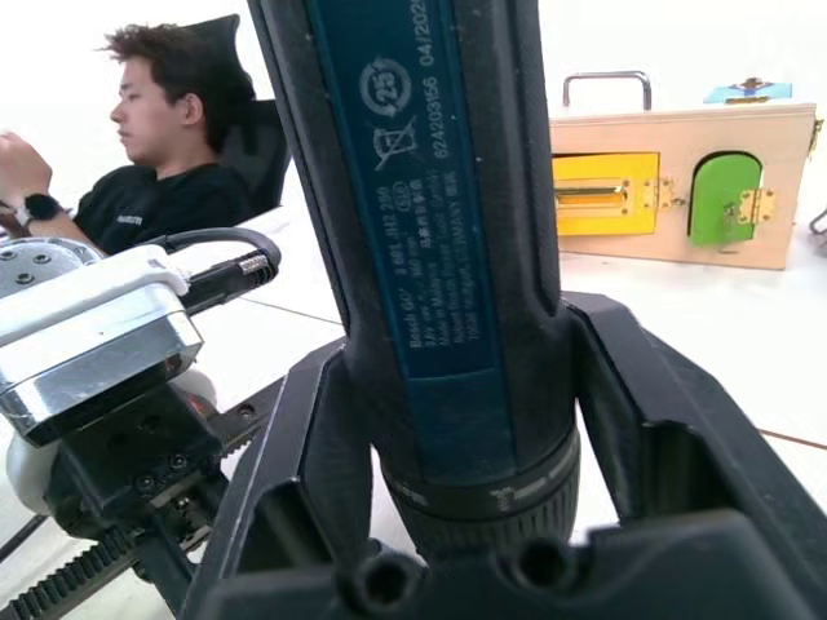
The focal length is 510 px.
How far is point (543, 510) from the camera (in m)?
0.08
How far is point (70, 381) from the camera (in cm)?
10.0
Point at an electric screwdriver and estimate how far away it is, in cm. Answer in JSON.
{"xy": [411, 100], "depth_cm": 6.0}
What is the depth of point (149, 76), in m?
1.16
